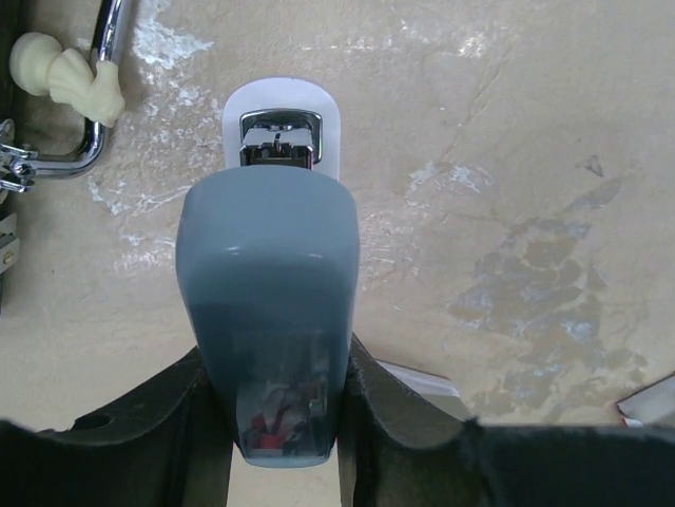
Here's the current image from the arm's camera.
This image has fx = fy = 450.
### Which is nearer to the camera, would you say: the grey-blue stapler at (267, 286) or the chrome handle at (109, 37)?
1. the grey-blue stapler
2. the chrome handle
1

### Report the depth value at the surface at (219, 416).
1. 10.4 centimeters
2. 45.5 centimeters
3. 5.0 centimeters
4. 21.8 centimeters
1

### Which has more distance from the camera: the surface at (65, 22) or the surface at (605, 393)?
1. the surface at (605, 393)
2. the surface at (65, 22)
1

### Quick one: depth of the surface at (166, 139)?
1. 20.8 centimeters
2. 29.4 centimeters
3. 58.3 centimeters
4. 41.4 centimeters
1

